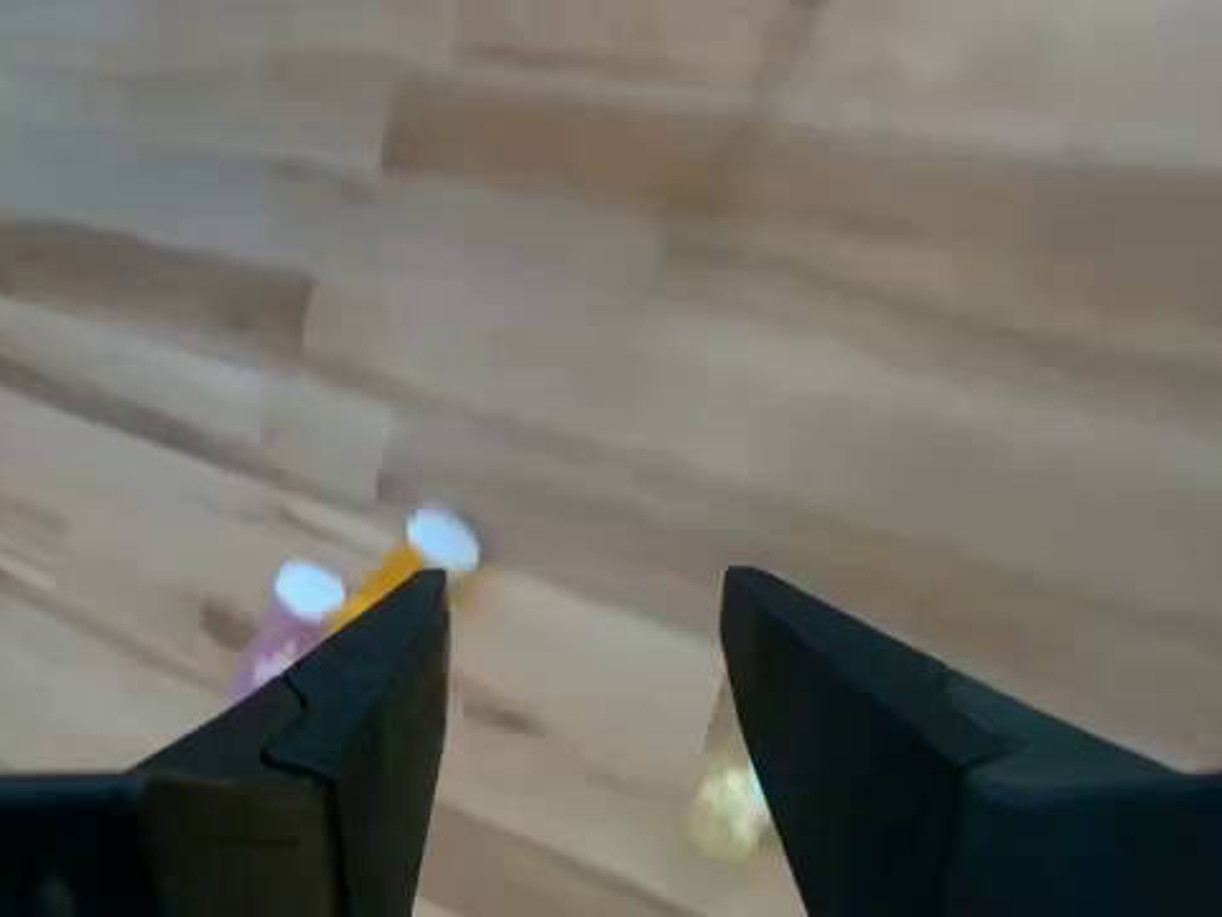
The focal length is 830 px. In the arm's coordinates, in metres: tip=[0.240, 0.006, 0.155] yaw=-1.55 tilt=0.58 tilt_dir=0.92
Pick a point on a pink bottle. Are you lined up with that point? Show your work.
Pink bottle: at (309, 589)
Going straight down, the gripper lands at: (800, 515)
Offset right in the image ~ -0.179 m
Offset up in the image ~ -0.035 m
Image right, in the arm's axes = (cos(yaw), sin(yaw)) = (cos(-1.55), sin(-1.55)) = (0.021, -1.000)
Image up, in the arm's axes = (-sin(yaw), cos(yaw)) = (1.000, 0.021)
Move = offset right * image right + offset up * image up = -0.179 * (0.021, -1.000) + (-0.035) * (1.000, 0.021) = (-0.039, 0.178) m
Goal = tip + move = (0.240, 0.006) + (-0.039, 0.178) = (0.201, 0.184) m
Distance to move = sqrt((-0.039)**2 + 0.178**2) = 0.182 m
Lined up (within 0.02 m)? 0.182 >= 0.02, so no
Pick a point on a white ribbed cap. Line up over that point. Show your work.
White ribbed cap: at (439, 533)
Going straight down, the gripper lands at: (800, 515)
Offset right in the image ~ -0.122 m
Offset up in the image ~ -0.010 m
Image right, in the arm's axes = (cos(yaw), sin(yaw)) = (cos(-1.55), sin(-1.55)) = (0.021, -1.000)
Image up, in the arm's axes = (-sin(yaw), cos(yaw)) = (1.000, 0.021)
Move = offset right * image right + offset up * image up = -0.122 * (0.021, -1.000) + (-0.010) * (1.000, 0.021) = (-0.013, 0.122) m
Goal = tip + move = (0.240, 0.006) + (-0.013, 0.122) = (0.227, 0.128) m
Distance to move = sqrt((-0.013)**2 + 0.122**2) = 0.123 m
Already lined up (within 0.02 m)? 0.123 >= 0.02, so no
